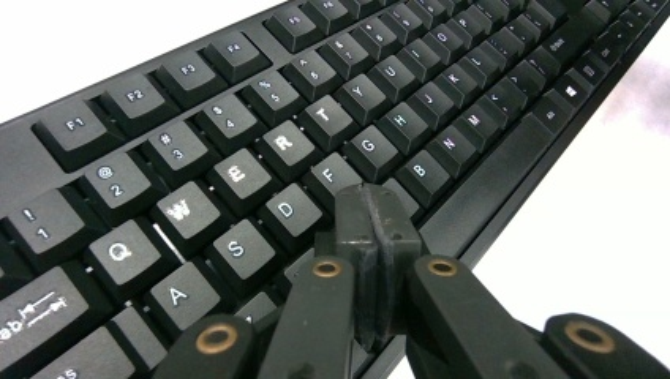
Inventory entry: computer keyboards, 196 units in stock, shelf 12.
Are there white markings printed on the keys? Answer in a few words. Yes, there are.
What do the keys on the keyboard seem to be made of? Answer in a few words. Black plastic
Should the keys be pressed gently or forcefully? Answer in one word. Gently
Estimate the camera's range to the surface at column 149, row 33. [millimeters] In this image, the depth of the surface at column 149, row 33 is roughly 146 mm.
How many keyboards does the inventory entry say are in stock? The entry lists 196 units in stock.
